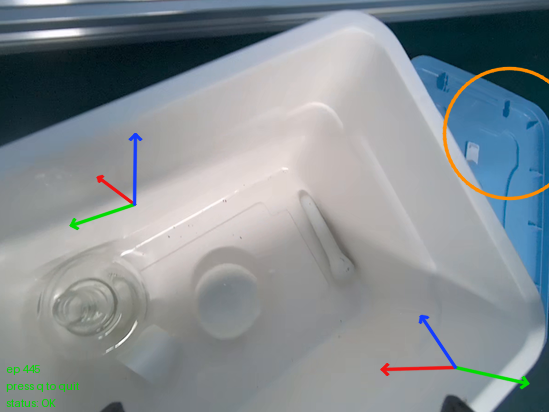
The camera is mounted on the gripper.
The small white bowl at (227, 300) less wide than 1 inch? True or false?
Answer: False.
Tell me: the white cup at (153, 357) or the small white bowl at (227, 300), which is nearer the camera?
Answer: The white cup at (153, 357) and the small white bowl at (227, 300) differ in depth, and the closer of them is the white cup.
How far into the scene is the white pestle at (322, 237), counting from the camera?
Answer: As far as I can tell, the white pestle at (322, 237) is 13.4 inches from the camera.
